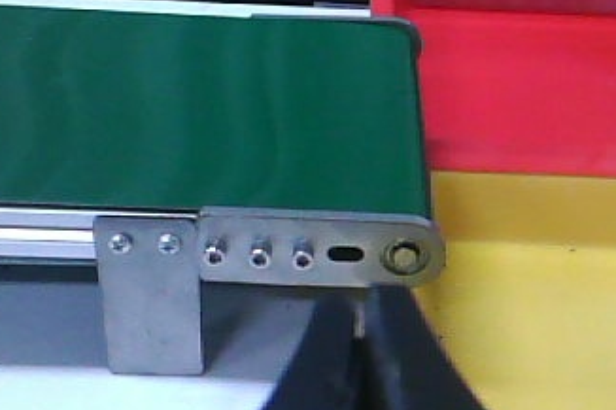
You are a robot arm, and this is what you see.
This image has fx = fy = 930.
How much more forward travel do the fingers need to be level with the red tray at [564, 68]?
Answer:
Looks like 0.42 metres.
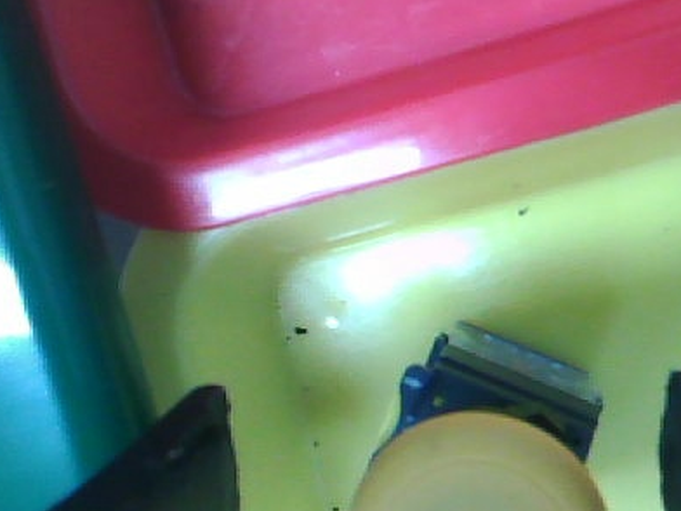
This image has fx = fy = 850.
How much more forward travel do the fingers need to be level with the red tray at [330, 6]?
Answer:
Looks like 0.10 metres.
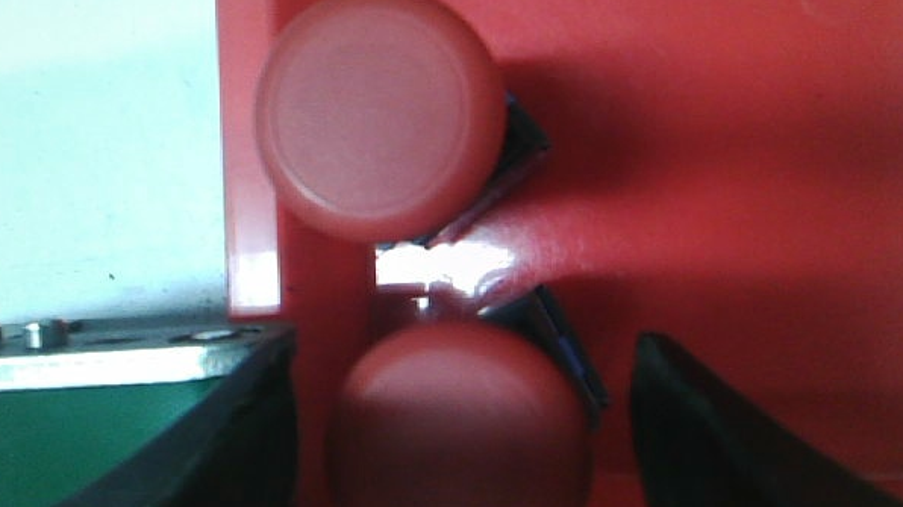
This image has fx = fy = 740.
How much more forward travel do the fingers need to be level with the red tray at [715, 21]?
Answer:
Looks like 0.08 metres.
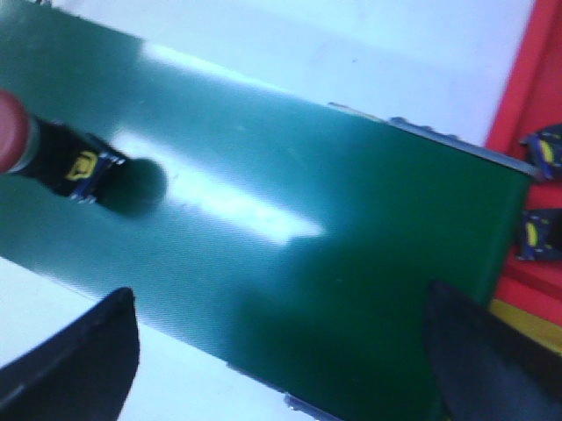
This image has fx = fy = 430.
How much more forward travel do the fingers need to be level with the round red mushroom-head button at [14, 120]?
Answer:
Looks like 0.07 metres.
